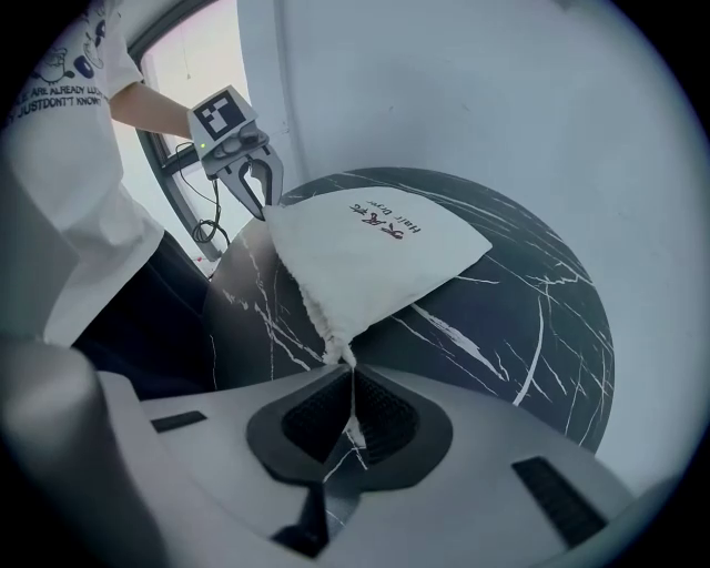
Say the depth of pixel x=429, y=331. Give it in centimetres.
About 15.7 centimetres from the camera.
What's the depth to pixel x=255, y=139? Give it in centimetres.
Roughly 17.0 centimetres.
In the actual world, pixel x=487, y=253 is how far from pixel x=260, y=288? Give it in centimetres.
34.3 centimetres
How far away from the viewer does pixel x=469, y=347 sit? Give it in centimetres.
14.3 centimetres from the camera.
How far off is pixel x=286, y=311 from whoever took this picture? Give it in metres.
That's 0.177 metres.
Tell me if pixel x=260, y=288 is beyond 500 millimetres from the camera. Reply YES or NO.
NO
